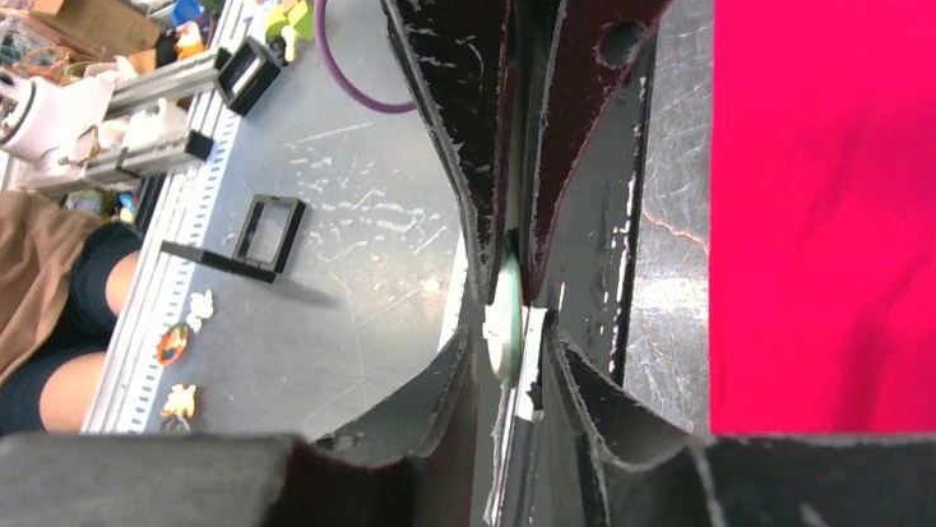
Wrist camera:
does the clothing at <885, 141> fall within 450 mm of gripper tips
Yes
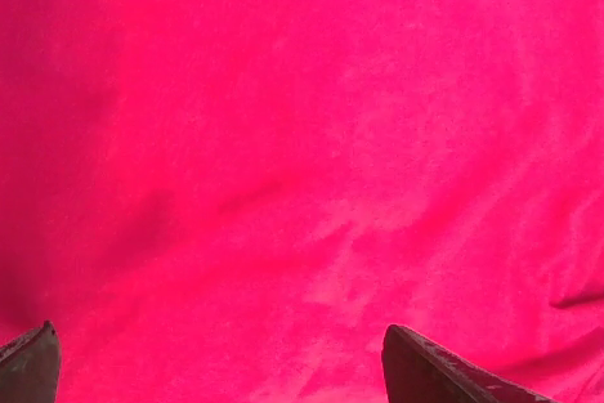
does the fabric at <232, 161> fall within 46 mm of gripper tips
No
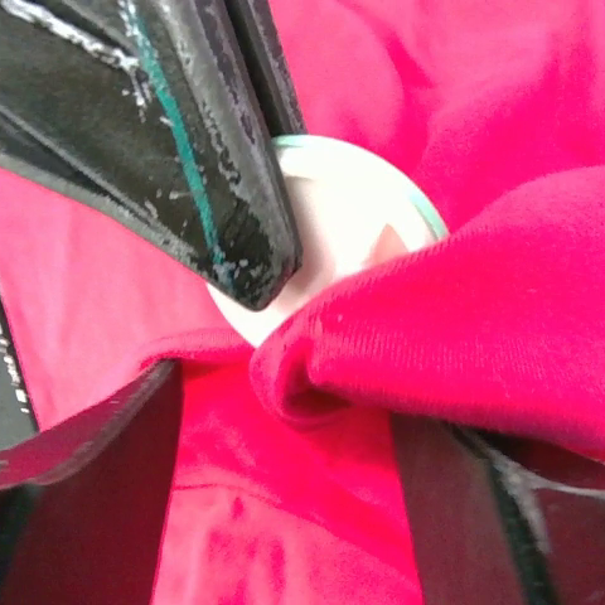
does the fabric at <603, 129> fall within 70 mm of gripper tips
No
